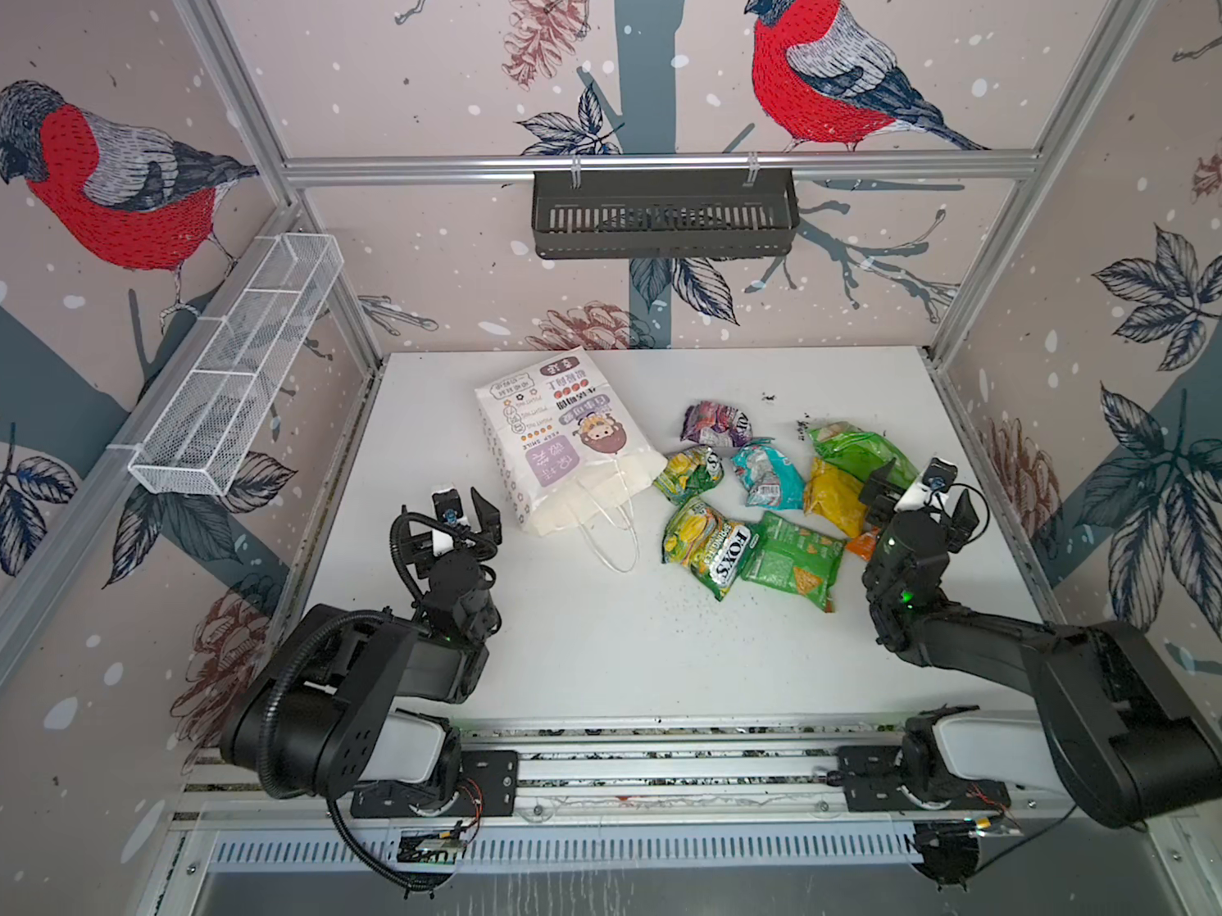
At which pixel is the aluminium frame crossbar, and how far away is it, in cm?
(747, 169), 91.6 cm
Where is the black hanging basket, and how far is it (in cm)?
(571, 217), 95.0 cm
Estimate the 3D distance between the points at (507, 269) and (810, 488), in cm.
66.9
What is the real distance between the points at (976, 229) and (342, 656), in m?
1.148
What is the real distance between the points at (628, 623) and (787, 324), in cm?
68.0
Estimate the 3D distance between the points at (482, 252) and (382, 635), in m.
0.762
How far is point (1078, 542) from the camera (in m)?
0.888
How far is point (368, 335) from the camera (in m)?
1.217
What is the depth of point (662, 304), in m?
1.189
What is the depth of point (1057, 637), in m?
0.492
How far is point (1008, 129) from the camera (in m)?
0.920
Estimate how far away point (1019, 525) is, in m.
1.030
